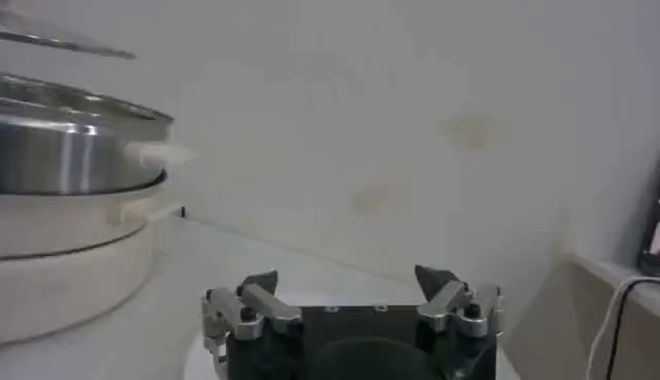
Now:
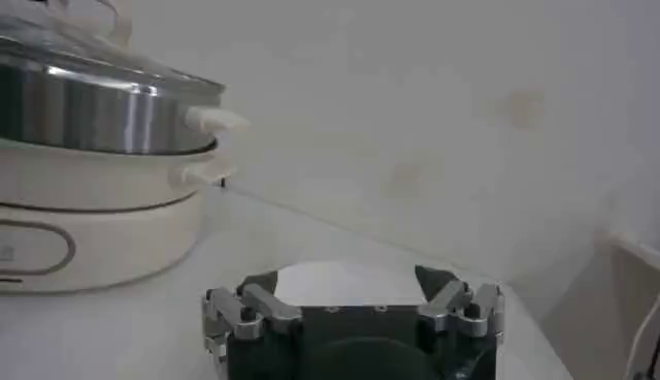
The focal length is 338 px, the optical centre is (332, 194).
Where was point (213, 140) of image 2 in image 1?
[161, 174]
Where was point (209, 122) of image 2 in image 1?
[150, 158]
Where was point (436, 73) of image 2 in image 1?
[392, 100]
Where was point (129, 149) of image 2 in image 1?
[64, 190]
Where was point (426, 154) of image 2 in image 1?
[386, 178]
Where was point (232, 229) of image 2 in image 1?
[190, 261]
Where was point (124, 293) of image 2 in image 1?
[61, 340]
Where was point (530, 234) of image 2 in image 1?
[490, 253]
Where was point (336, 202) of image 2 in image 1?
[300, 229]
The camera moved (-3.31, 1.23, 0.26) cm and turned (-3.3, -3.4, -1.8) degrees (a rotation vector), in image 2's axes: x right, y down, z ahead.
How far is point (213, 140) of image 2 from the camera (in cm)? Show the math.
Match in image 1: (161, 174)
Lens distortion: small
Corrected for the turn = (161, 174) rotated by (3.3, 3.4, 1.8) degrees = (186, 150)
Parallax in x = 186 − 213 = -27 px
Pixels from centre = 186 − 332 = -146 px
Depth = (focal length × move right − pixels from centre × move ahead) / parallax = (338 × (-3.31) − (-146) × 0.26) / (-27) = (-1118.78 − (-37.96)) / (-27) = -1080.82 / (-27) = 40.0 cm
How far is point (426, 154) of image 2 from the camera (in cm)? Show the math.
Match in image 1: (386, 178)
Lens distortion: small
Corrected for the turn = (386, 178) rotated by (3.3, 3.4, 1.8) degrees = (408, 160)
Parallax in x = 408 − 426 = -18 px
Pixels from centre = 408 − 332 = 76 px
Depth = (focal length × move right − pixels from centre × move ahead) / parallax = (338 × (-3.31) − 76 × 0.26) / (-18) = (-1118.78 − 19.76) / (-18) = -1138.54 / (-18) = 63.3 cm
